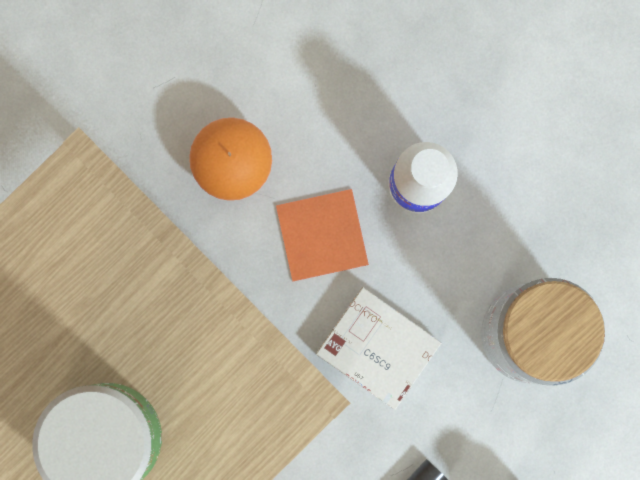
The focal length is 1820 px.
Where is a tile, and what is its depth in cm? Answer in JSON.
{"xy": [322, 235], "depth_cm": 155.9}
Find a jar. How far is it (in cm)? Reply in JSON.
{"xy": [543, 332], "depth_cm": 141.4}
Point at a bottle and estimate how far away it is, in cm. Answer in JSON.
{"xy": [422, 177], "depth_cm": 143.3}
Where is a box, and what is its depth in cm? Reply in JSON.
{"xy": [378, 348], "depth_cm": 153.2}
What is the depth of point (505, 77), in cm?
157.5
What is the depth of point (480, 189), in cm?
156.8
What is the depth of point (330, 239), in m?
1.56
